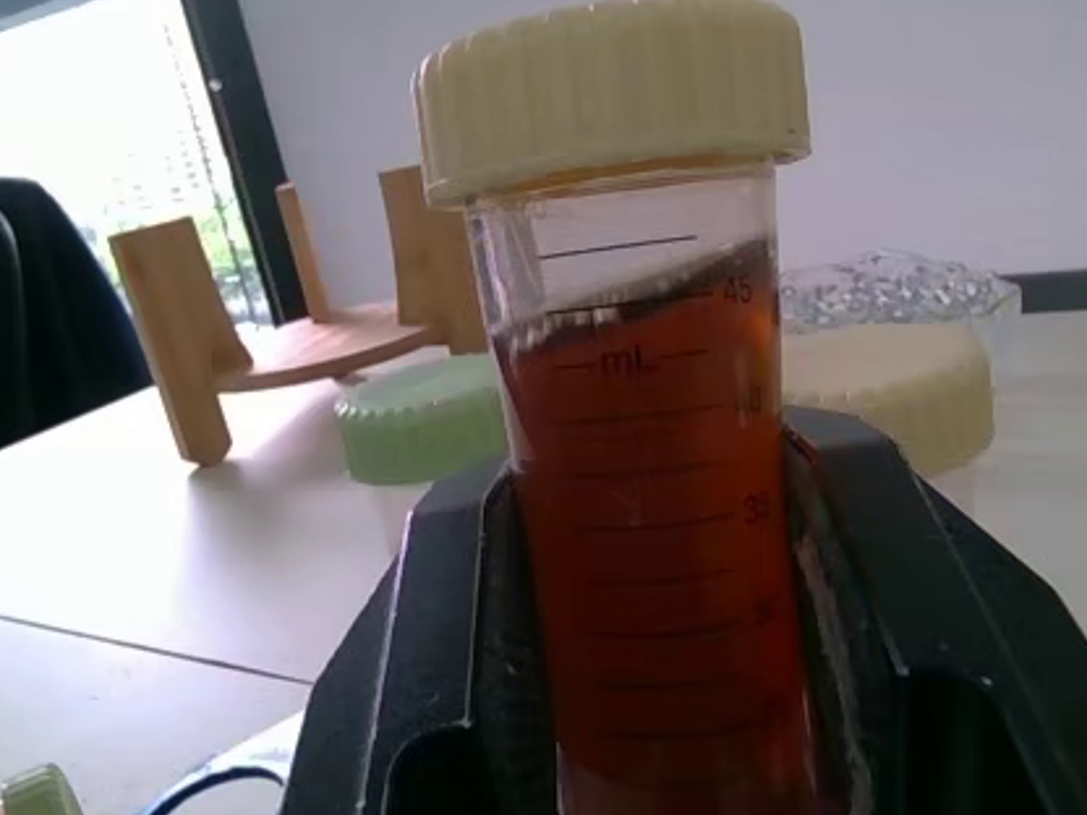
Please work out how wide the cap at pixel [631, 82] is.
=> 11 millimeters or so.
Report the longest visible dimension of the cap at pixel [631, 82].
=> around 30 millimeters
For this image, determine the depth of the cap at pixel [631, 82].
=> Estimated at 73 millimeters.
